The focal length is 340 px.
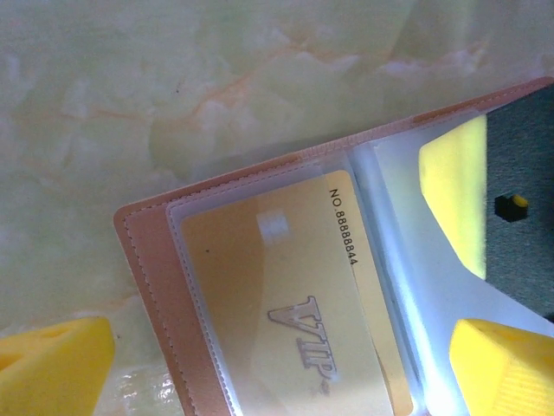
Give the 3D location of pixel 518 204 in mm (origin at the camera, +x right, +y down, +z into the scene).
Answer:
(46, -1, 65)

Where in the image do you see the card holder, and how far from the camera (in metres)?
[151, 287], 0.107 metres

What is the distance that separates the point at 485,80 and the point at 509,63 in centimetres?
1.2

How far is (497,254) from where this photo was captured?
0.071 metres

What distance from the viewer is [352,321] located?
0.363 feet

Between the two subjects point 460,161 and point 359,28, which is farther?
point 359,28

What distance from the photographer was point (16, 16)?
0.100 metres

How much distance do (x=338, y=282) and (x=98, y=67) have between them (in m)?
0.100

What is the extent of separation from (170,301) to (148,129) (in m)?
0.054

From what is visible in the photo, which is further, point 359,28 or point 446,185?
point 359,28

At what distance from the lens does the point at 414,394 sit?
0.115 m

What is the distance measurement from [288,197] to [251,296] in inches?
1.30

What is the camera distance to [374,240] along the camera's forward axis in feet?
0.363

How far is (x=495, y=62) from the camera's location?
12.3cm

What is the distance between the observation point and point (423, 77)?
0.119m

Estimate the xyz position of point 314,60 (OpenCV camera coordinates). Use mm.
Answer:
(13, -49, 113)

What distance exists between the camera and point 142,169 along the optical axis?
10.6 cm

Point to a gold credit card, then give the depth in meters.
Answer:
(286,295), 0.107 meters
